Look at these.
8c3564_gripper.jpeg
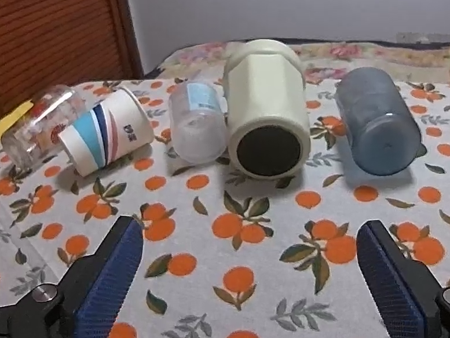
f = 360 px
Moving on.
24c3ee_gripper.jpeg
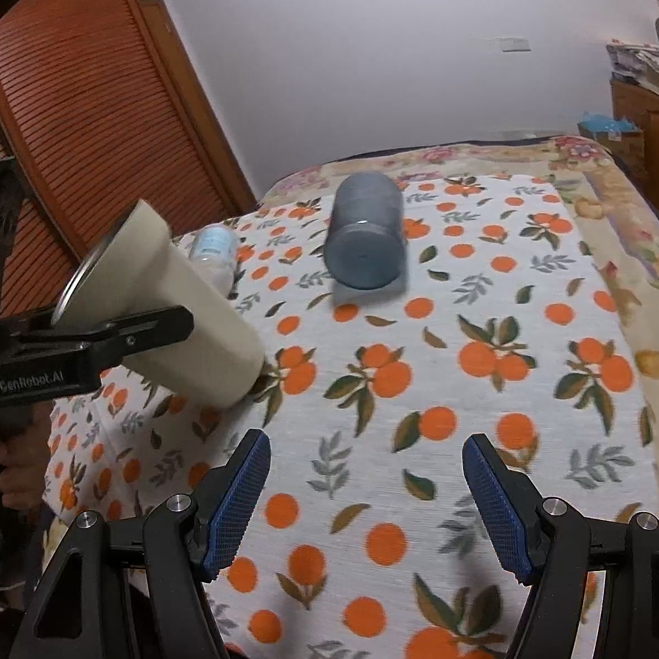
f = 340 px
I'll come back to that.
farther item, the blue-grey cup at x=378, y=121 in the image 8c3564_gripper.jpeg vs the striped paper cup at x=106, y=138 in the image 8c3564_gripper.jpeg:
striped paper cup
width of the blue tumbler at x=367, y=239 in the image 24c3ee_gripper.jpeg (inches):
2
